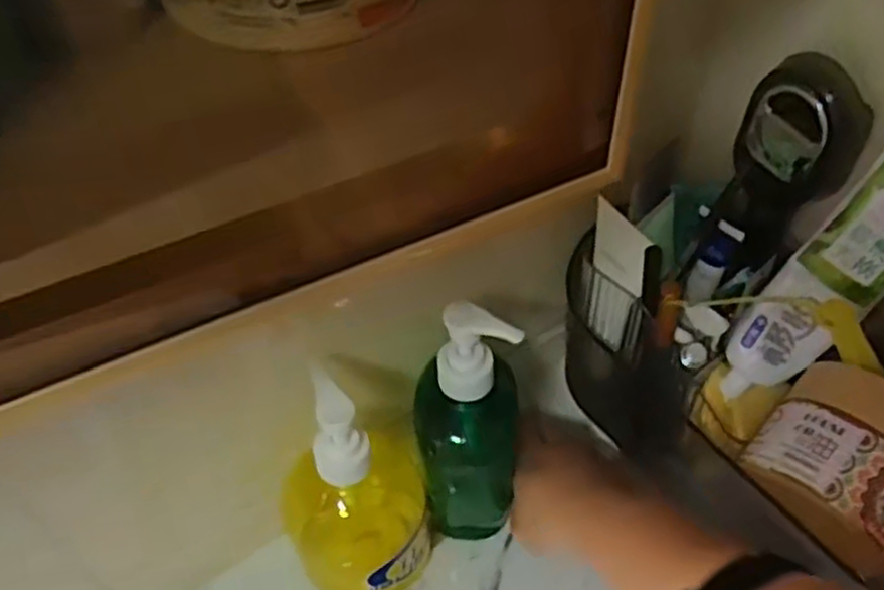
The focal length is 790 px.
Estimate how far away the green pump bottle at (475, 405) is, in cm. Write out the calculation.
Opposite edges: (473, 302), (458, 538)
Real size ≈ 14.0 cm
Apparent size = √((473 − 458)² + (538 − 302)²) = 236 px
Distance from the camera = focal length × real size ÷ apparent size = 790 × 14.0 ÷ 236 = 46.9 cm
